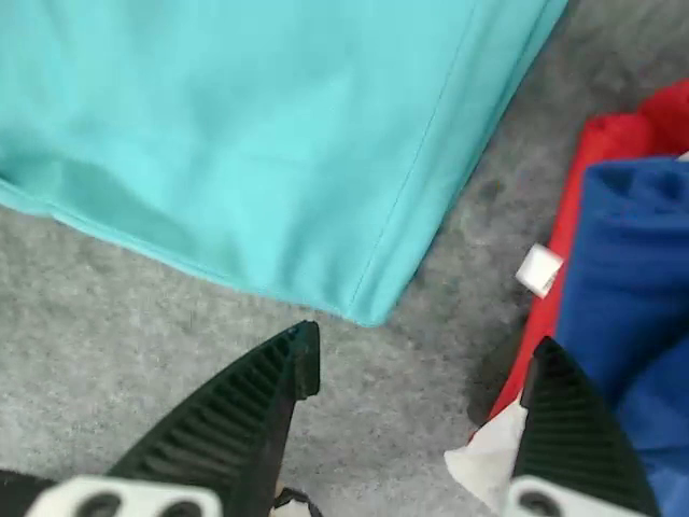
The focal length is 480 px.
Who's farther from the camera here, the blue shirt near 636,280 or the small white tag near 535,269?
[a] the blue shirt [b] the small white tag
[b]
Width of the small white tag near 535,269 please.
1.3 cm
distance from camera to the teal shirt near 238,128?
[a] 8.1 cm [b] 16.5 cm [c] 3.9 cm [d] 33.8 cm
[b]
